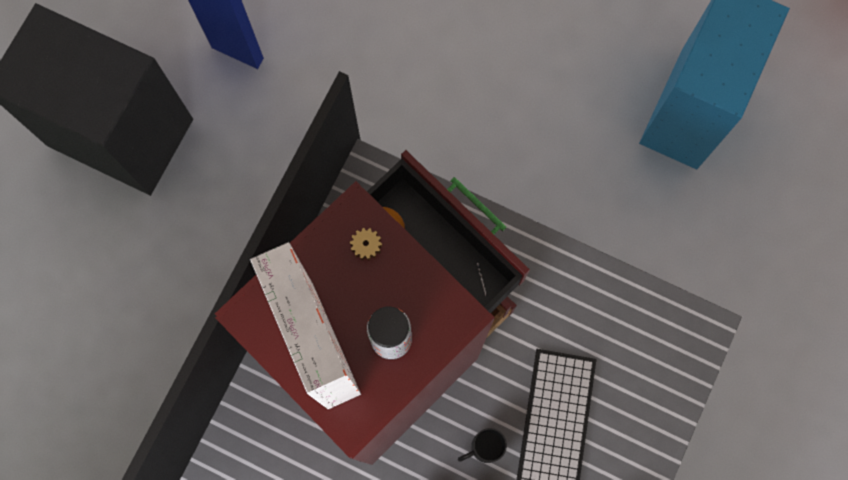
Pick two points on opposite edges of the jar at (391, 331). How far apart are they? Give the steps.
Actual size: about 6.1 cm
Edge pixels: (370, 340), (409, 325)
Size in the image = sqrt((409 - 370)^2 + (340 - 325)^2) = 42 px
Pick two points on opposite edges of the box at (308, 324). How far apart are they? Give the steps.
Actual size: about 6.1 cm
Edge pixels: (283, 336), (326, 317)
Size in the image = sqrt((326 - 283)^2 + (336 - 317)^2) = 47 px
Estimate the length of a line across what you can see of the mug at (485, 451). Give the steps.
Actual size: about 6.7 cm
Edge pixels: (472, 441), (497, 460)
Size in the image = sqrt((497 - 472)^2 + (460 - 441)^2) = 31 px
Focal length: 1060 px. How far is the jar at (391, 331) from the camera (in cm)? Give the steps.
Distance from the camera = focal length * actual size / size in the image = 1060 * 6.1 / 42 = 154.0 cm
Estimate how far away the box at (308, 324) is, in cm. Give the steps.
Distance from the camera = focal length * actual size / size in the image = 1060 * 6.1 / 47 = 137.6 cm
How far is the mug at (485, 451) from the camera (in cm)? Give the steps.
Distance from the camera = focal length * actual size / size in the image = 1060 * 6.7 / 31 = 229.1 cm
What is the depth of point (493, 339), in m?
2.300
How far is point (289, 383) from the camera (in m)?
1.684
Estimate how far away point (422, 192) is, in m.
1.837
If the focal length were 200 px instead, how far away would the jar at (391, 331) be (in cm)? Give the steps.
Distance from the camera = focal length * actual size / size in the image = 200 * 6.1 / 42 = 29.0 cm
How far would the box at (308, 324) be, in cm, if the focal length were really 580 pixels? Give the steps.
Distance from the camera = focal length * actual size / size in the image = 580 * 6.1 / 47 = 75.3 cm
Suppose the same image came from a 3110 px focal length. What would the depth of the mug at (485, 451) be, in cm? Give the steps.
Distance from the camera = focal length * actual size / size in the image = 3110 * 6.7 / 31 = 672.2 cm
